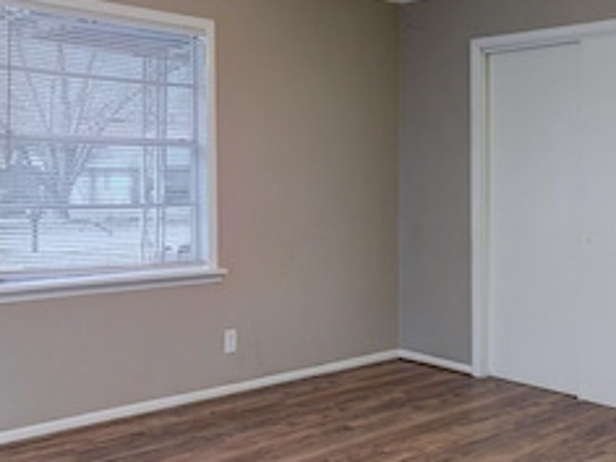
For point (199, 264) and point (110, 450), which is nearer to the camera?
point (110, 450)

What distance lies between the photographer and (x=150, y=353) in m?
4.22

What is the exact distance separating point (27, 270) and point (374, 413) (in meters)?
2.01

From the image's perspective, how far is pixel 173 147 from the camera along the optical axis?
14.1 ft

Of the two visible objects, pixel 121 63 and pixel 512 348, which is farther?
pixel 512 348

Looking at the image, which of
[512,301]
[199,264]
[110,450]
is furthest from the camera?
[512,301]

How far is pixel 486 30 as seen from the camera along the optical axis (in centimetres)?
515

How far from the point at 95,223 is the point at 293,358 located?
1.66m

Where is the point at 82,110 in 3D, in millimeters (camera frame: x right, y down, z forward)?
(-1156, -613, 3864)

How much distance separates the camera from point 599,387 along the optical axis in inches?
191

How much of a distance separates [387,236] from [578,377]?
1451 millimetres

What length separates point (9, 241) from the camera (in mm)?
3631

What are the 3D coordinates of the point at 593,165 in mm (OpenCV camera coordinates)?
(1601, -390, 4812)

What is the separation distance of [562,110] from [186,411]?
9.26 ft

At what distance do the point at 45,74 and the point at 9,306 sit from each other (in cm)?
114

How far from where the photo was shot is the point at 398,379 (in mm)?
5154

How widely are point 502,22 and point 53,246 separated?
3.09 meters

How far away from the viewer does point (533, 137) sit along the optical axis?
5.08 m

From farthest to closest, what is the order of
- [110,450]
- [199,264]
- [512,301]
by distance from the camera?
[512,301]
[199,264]
[110,450]

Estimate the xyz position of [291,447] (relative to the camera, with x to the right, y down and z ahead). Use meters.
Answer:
(-0.10, 1.02, 3.84)

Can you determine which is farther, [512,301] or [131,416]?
[512,301]

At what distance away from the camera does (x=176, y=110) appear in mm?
4318

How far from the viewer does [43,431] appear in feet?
12.4
